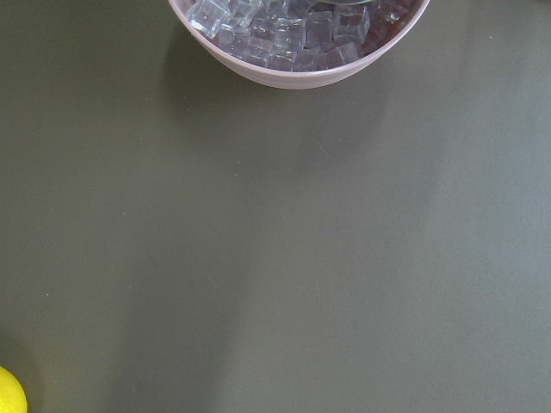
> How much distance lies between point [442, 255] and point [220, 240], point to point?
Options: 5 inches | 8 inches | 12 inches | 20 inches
8 inches
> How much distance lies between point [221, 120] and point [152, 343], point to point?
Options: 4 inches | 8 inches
8 inches
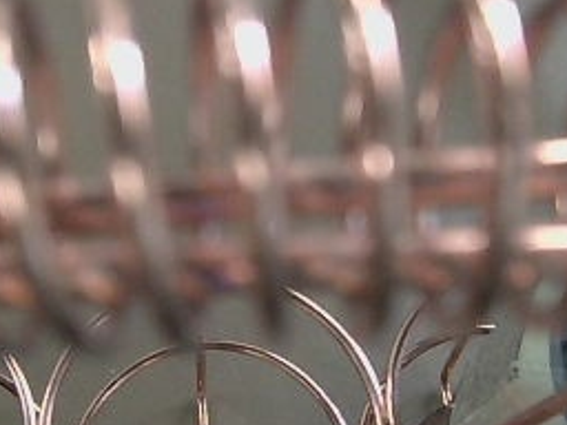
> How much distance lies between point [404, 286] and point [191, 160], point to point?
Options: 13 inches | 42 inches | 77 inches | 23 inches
13 inches
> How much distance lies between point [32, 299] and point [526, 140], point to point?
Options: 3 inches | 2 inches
2 inches
